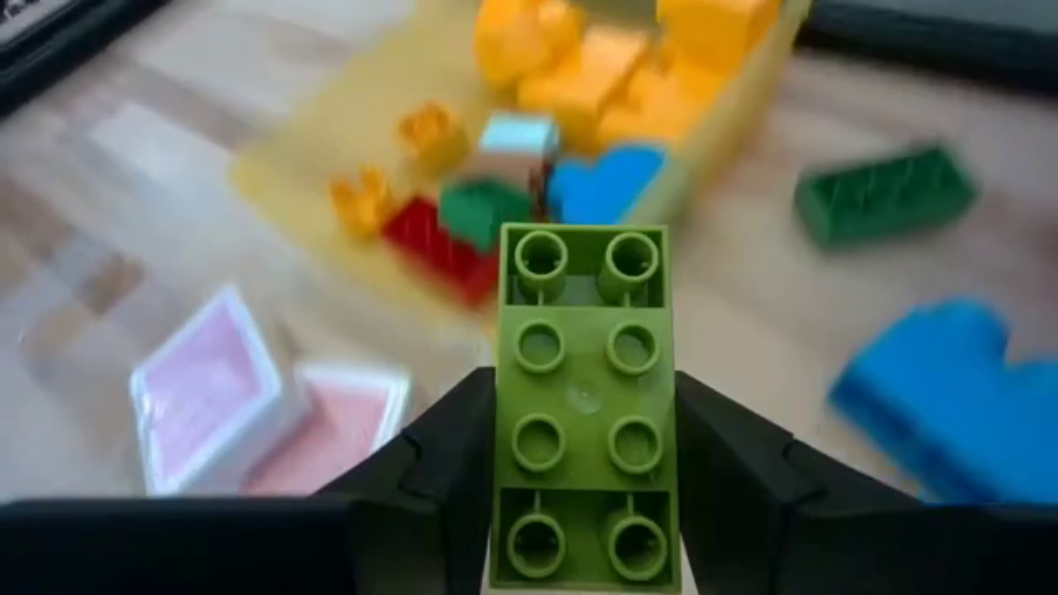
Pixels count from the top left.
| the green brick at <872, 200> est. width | 3.4cm. |
